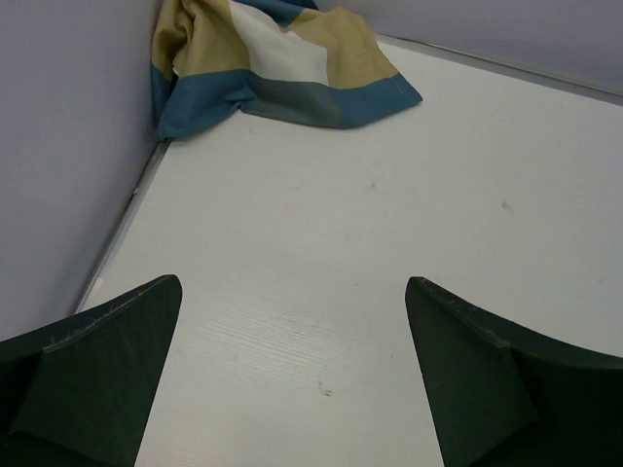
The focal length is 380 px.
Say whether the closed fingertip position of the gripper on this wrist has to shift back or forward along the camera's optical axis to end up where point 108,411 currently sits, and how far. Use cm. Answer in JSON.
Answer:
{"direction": "back", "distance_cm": 5.4}

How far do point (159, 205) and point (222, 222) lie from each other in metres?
0.085

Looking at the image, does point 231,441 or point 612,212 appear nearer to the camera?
point 231,441

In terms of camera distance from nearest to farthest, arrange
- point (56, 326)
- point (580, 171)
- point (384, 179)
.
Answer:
point (56, 326), point (384, 179), point (580, 171)

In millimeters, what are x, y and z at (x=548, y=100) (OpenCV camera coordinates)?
(391, -226, 609)

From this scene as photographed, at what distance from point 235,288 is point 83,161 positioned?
0.221 metres

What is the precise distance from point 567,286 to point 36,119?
62.1 centimetres

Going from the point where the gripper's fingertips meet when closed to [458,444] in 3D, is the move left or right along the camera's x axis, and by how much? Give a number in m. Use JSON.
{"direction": "right", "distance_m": 0.045}

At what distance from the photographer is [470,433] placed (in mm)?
92

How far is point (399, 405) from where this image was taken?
0.414 m

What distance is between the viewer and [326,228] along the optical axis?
0.486 meters

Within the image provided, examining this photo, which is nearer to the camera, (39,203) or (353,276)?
(39,203)

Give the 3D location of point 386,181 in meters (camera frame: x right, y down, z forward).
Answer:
(0.109, -0.080, 0.520)

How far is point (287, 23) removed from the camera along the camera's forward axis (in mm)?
597

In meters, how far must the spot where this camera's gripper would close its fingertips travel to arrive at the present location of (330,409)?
0.308

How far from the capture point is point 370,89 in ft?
1.895

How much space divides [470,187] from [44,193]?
51.4cm

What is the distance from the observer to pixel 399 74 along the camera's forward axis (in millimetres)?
599

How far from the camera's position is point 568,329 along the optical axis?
18.22 inches

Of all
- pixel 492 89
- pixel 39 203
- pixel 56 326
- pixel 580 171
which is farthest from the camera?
pixel 492 89

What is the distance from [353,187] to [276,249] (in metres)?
0.136

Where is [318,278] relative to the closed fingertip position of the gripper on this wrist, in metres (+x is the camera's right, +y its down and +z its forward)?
(0.019, 0.030, 0.309)

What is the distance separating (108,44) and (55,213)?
0.629ft

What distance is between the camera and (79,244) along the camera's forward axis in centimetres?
45.1

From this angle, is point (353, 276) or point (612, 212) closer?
point (353, 276)

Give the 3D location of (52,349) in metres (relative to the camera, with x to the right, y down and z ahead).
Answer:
(-0.051, 0.022, 0.076)

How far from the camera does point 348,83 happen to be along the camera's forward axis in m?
0.572
